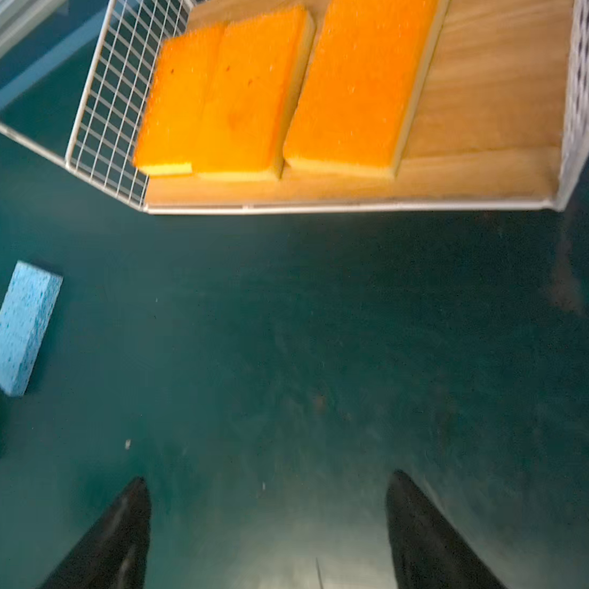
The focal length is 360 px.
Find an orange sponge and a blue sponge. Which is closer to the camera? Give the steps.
Orange sponge: at (380, 31), depth ≈ 21.9 cm
Blue sponge: at (31, 295), depth ≈ 38.3 cm
Depths: 21.9 < 38.3
Answer: orange sponge
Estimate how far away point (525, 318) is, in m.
0.18
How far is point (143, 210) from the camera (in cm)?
32.6
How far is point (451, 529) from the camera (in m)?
0.07
